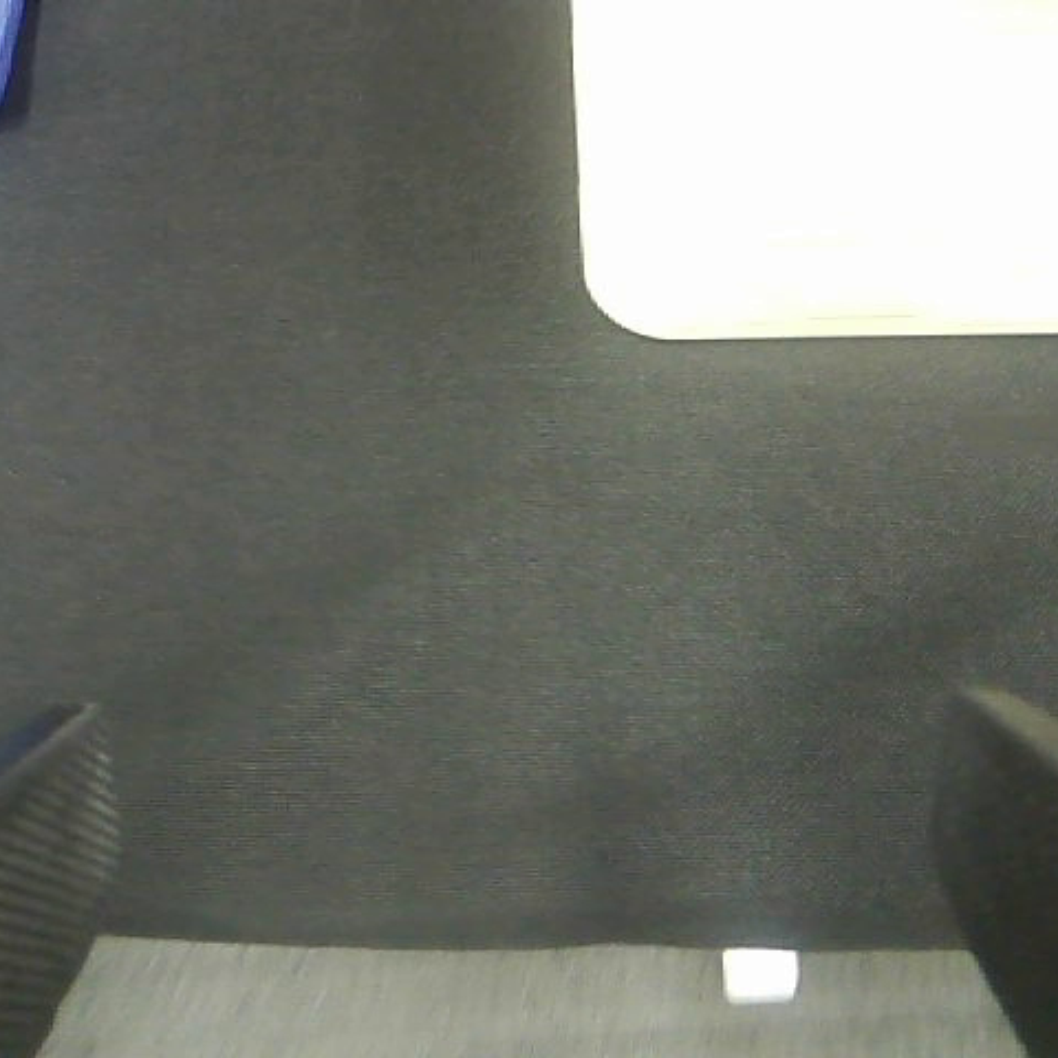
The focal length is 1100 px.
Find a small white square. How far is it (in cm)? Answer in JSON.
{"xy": [761, 970], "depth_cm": 29.9}
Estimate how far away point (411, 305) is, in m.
0.40
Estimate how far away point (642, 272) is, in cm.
36.1
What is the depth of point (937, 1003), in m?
0.29
